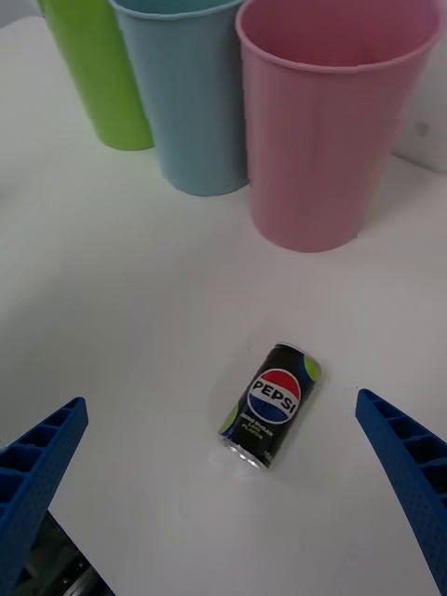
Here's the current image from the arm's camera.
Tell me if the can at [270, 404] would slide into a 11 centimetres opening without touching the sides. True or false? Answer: true
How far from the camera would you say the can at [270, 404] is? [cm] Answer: approximately 31.2 centimetres
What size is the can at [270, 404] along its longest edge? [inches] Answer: approximately 4.1 inches
